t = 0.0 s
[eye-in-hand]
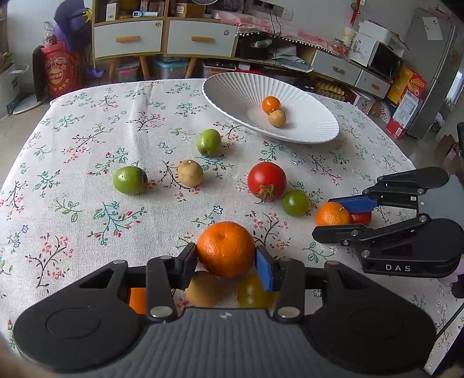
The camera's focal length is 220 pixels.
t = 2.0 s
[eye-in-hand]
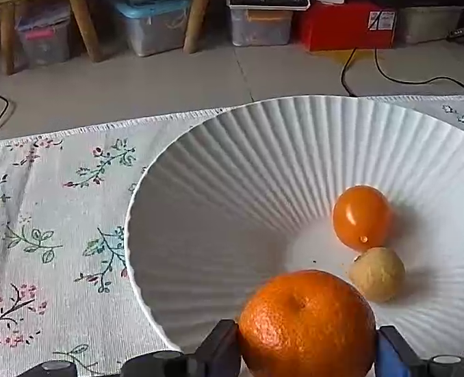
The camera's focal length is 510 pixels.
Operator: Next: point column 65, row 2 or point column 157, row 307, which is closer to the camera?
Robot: Point column 157, row 307 is closest.
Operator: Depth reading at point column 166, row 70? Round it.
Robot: It's roughly 1.11 metres from the lens.
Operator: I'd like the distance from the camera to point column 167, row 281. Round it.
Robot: Approximately 0.20 metres.
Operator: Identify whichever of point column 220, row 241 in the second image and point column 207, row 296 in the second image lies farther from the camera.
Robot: Point column 220, row 241 in the second image.
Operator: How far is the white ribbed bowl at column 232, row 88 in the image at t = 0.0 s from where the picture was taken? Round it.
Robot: 0.32 metres from the camera.
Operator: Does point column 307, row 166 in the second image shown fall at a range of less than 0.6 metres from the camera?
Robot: yes
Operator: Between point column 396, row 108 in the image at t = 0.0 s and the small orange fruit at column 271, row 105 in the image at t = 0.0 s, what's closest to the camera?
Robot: It looks like the small orange fruit at column 271, row 105 in the image at t = 0.0 s is nearer.
